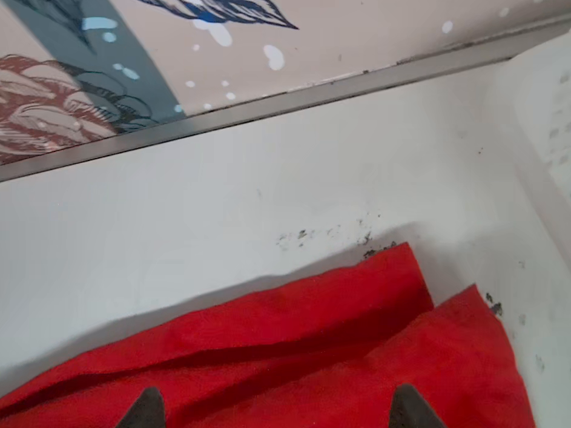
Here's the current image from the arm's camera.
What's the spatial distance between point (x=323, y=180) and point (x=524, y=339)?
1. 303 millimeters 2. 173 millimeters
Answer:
2. 173 millimeters
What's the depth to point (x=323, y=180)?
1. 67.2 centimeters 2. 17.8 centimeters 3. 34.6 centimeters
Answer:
3. 34.6 centimeters
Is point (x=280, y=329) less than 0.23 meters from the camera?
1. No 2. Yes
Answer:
1. No
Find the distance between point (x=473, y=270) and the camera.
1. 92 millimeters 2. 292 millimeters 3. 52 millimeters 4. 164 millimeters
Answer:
2. 292 millimeters
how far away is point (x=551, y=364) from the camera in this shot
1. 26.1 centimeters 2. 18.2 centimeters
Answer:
1. 26.1 centimeters
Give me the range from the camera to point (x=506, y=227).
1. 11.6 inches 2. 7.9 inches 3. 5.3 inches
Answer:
1. 11.6 inches
